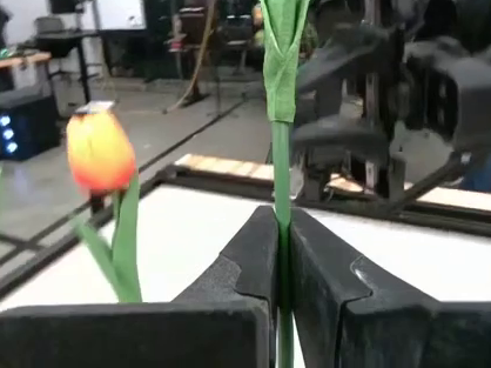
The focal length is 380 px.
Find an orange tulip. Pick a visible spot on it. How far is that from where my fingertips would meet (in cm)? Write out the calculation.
Where the fingertips would meet: pixel (281, 226), depth ≈ 11.0 cm
Orange tulip: pixel (99, 146), depth ≈ 21.6 cm
Forward = object depth - fingertip depth = 21.6 - 11.0 = 10.6 cm
Right of the fingertips ≈ -9.3 cm
Down from the fingertips ≈ -2.7 cm
Straight-line distance = √(forward² + right² + down²) = √(10.6² + (-9.3)² + (-2.7)²) = 14.4 cm
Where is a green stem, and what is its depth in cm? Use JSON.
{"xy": [280, 127], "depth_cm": 9.7}
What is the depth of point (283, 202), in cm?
10.0
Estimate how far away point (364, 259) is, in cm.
7.4
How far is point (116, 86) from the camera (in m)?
5.577
